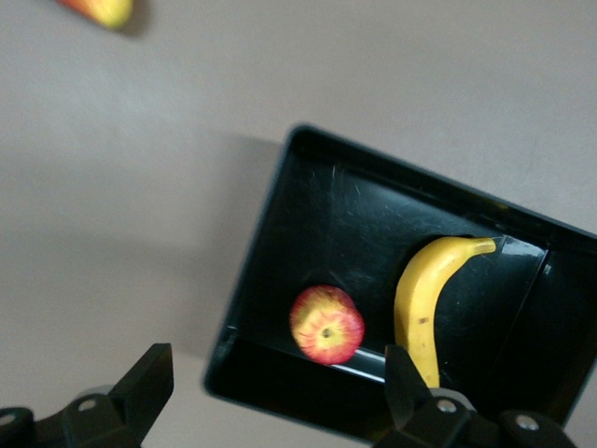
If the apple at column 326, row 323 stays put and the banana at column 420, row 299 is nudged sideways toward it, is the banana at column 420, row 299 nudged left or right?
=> Left
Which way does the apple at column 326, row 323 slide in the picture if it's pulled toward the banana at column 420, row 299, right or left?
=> Right
